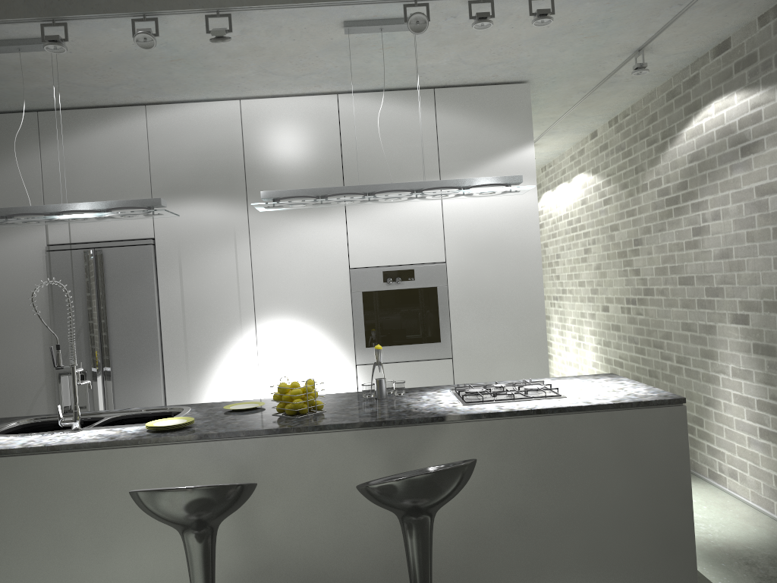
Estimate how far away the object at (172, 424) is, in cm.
312.4
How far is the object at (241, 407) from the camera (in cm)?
353.9
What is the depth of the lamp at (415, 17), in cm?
337.8
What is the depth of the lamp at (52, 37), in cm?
333.1
